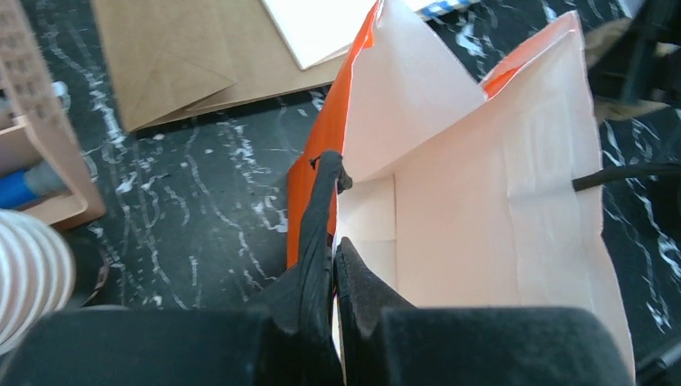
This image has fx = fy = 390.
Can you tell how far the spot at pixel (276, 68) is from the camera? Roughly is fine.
About 37 cm.

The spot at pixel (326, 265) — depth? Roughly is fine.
The camera is 11 cm from the spot at pixel (326, 265).

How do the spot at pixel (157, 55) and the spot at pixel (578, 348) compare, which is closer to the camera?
The spot at pixel (578, 348) is nearer.

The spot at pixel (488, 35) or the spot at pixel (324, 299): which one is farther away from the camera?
The spot at pixel (488, 35), by depth.

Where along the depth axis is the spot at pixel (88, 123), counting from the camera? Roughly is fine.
I'd say 36 cm.

